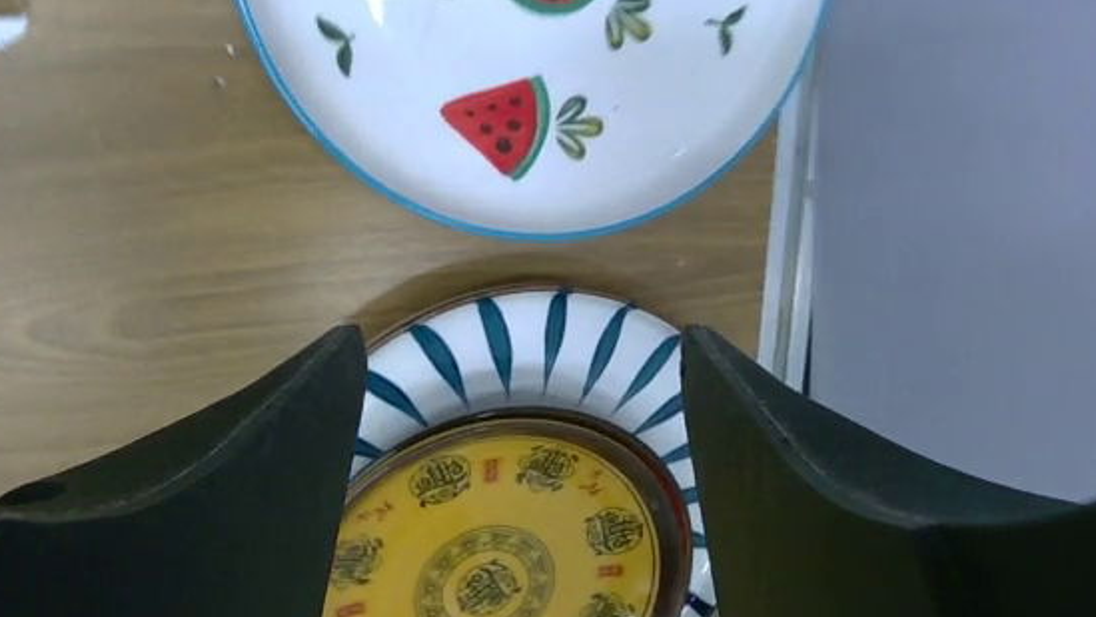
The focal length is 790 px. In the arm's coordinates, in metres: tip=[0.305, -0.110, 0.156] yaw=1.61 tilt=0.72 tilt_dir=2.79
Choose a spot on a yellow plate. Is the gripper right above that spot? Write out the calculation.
Yellow plate: pixel (510, 576)
Going straight down, the gripper lands at: (412, 216)
Error right in the picture ≈ 0.027 m
Error up in the picture ≈ -0.141 m
Picture right, in the arm's axes = (cos(yaw), sin(yaw)) = (cos(1.61), sin(1.61)) = (-0.039, 0.999)
Picture up, in the arm's axes = (-sin(yaw), cos(yaw)) = (-0.999, -0.039)
Move = error right · picture right + error up · picture up = 0.027 · (-0.039, 0.999) + (-0.141) · (-0.999, -0.039) = (0.140, 0.032) m
New position = tip + move = (0.305, -0.110) + (0.140, 0.032) = (0.445, -0.078) m
Length of the move = √(0.140² + 0.032²) = 0.144 m
Lined up (within 0.02 m)? 0.144 ≥ 0.02, so no
